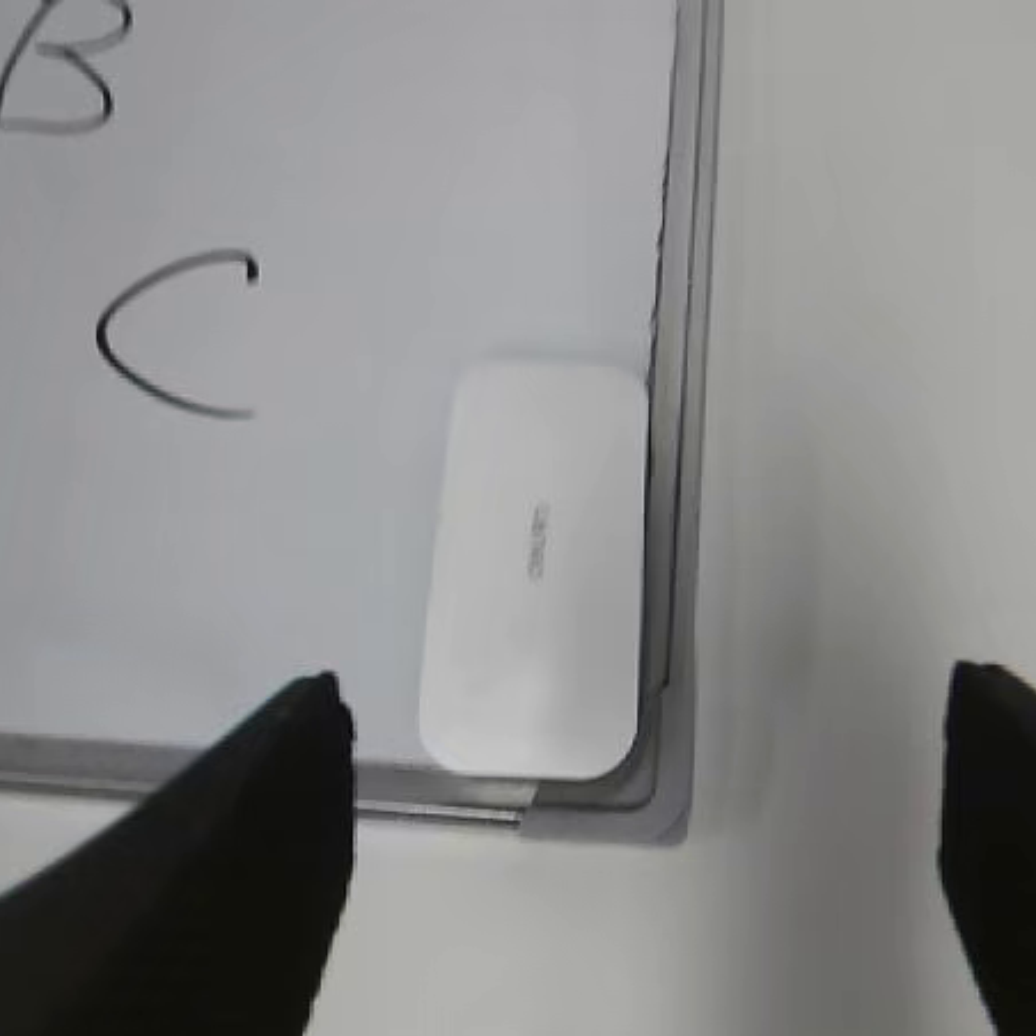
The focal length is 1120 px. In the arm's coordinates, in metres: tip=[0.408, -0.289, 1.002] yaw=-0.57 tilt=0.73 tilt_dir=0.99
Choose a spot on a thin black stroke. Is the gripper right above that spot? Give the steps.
Thin black stroke: pixel (216, 257)
Going straight down, the gripper lands at: (627, 815)
Error right in the image ≈ -0.143 m
Error up in the image ≈ 0.193 m
Image right, in the arm's axes = (cos(yaw), sin(yaw)) = (cos(-0.57), sin(-0.57)) = (0.842, -0.540)
Image up, in the arm's axes = (-sin(yaw), cos(yaw)) = (0.540, 0.842)
Move = error right × image right + error up × image up = -0.143 × (0.842, -0.540) + 0.193 × (0.540, 0.842) = (-0.016, 0.240) m
New position = tip + move = (0.408, -0.289) + (-0.016, 0.240) = (0.392, -0.049) m
Distance to move = √((-0.016)² + 0.240²) = 0.241 m
Lined up (within 0.02 m)? 0.241 ≥ 0.02, so no
